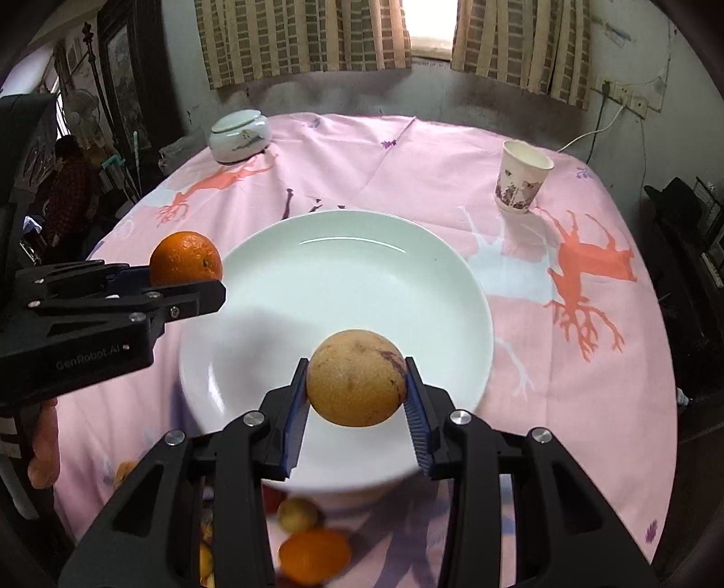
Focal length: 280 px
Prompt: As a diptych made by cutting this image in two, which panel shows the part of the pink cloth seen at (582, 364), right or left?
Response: right

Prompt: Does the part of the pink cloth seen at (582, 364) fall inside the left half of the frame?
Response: no

